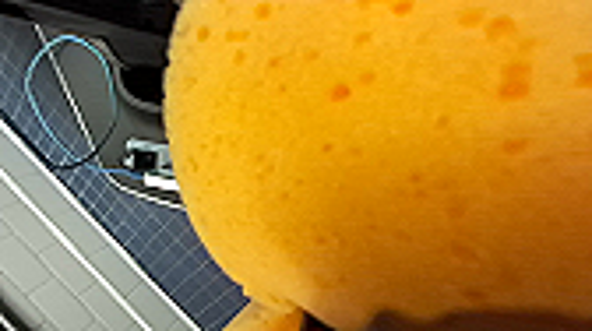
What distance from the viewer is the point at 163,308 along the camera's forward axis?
3.300ft

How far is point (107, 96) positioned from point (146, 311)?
788 mm

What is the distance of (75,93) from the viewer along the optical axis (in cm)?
44.4

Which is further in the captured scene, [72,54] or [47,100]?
[47,100]

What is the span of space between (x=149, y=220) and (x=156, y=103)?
0.64 metres

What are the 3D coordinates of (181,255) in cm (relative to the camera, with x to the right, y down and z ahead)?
(-32.9, 27.1, 95.4)

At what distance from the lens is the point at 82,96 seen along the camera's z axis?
0.44m

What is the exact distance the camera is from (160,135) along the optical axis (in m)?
0.42

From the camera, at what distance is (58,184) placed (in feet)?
3.24

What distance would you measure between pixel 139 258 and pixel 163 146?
742 mm

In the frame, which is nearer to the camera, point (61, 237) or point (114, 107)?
point (114, 107)

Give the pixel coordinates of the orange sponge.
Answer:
(396,160)

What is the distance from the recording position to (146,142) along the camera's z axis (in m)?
0.43

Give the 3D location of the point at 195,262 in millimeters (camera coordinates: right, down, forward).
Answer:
(-284, 291, 948)

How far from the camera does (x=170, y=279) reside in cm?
100.3

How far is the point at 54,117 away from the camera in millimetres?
854

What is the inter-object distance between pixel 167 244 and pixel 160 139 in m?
0.63
